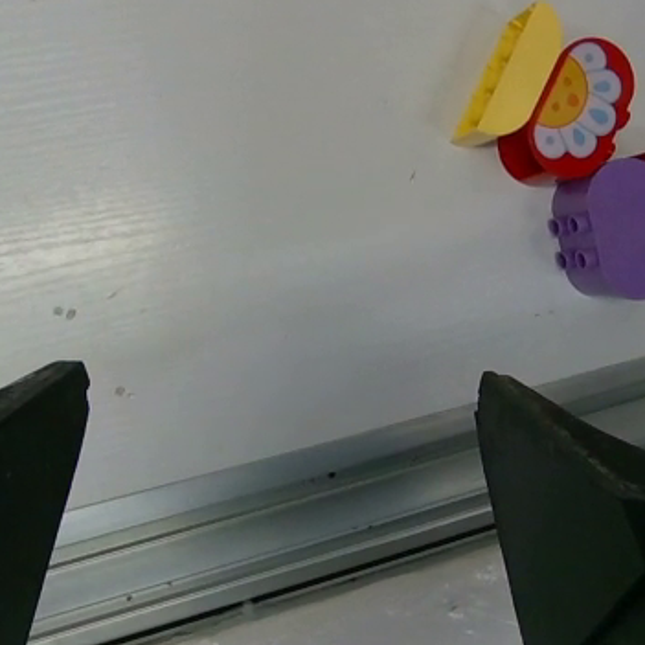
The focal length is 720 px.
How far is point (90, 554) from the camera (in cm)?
31.5
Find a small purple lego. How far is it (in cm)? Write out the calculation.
Pixel: (611, 225)
Opposite edges: (597, 171), (629, 297)
Size in pixels = √((629 - 597)² + (297 - 171)²) = 130 px
Physical size ≈ 5.7 cm
Distance = focal length × physical size / size in pixels = 720 × 5.7 / 130 = 31.6 cm
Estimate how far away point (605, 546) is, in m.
0.085
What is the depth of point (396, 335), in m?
0.332
